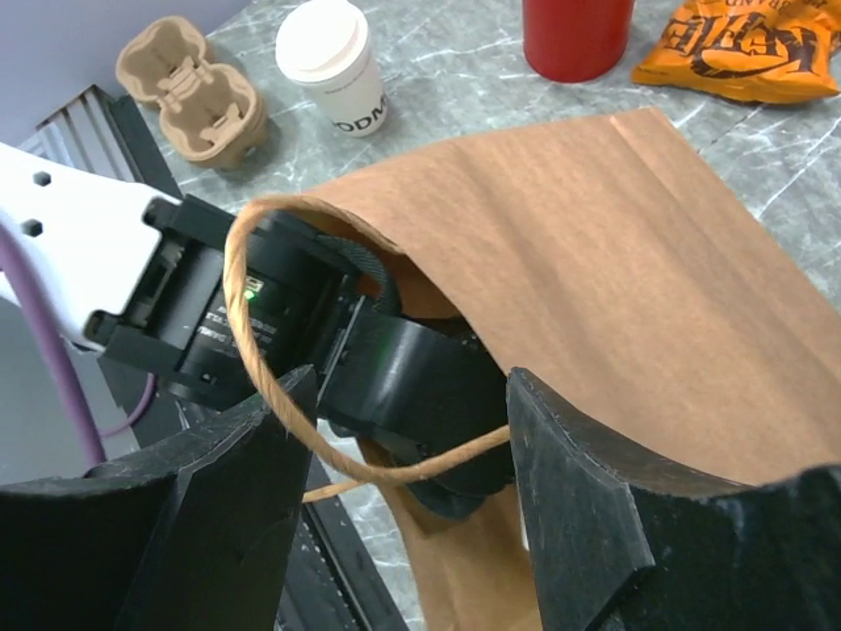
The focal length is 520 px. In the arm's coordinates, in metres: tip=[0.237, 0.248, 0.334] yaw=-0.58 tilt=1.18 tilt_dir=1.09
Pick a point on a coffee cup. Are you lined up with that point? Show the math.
Coffee cup: at (329, 50)
Going straight down, the gripper lands at: (422, 383)
Error right in the picture: about -0.134 m
Error up in the picture: about 0.327 m
Picture right, in the arm's axes = (cos(yaw), sin(yaw)) = (cos(-0.58), sin(-0.58)) = (0.836, -0.548)
Picture up, in the arm's axes = (-sin(yaw), cos(yaw)) = (0.548, 0.836)
Move = error right * picture right + error up * picture up = -0.134 * (0.836, -0.548) + 0.327 * (0.548, 0.836) = (0.067, 0.347) m
New position = tip + move = (0.237, 0.248) + (0.067, 0.347) = (0.304, 0.595) m
Distance to move = sqrt(0.067^2 + 0.347^2) = 0.353 m
Lined up (within 0.02 m)? 0.353 >= 0.02, so no
